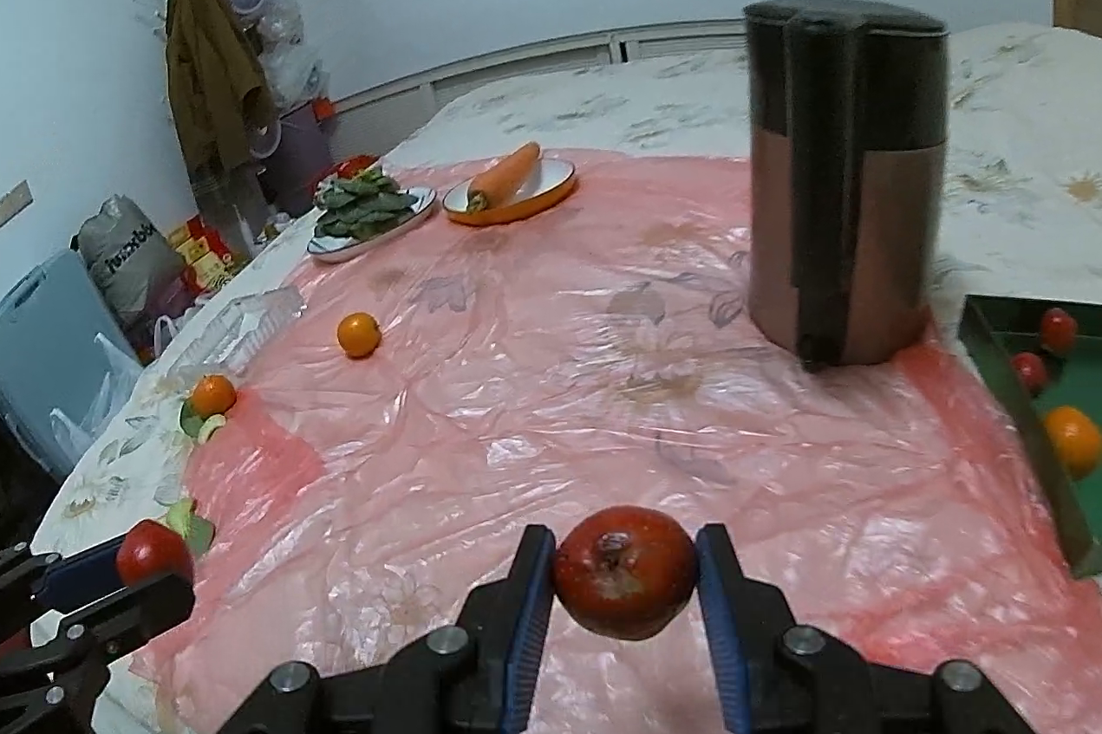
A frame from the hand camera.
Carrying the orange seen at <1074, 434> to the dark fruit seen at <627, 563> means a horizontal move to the left in the frame.
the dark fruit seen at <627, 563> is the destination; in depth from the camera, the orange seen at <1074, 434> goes closer
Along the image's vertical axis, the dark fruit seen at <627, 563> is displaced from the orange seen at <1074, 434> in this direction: down.
